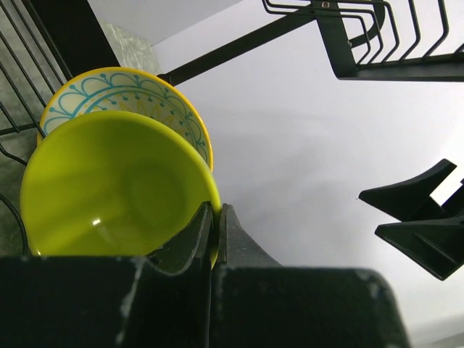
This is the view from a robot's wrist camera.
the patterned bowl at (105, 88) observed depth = 20cm
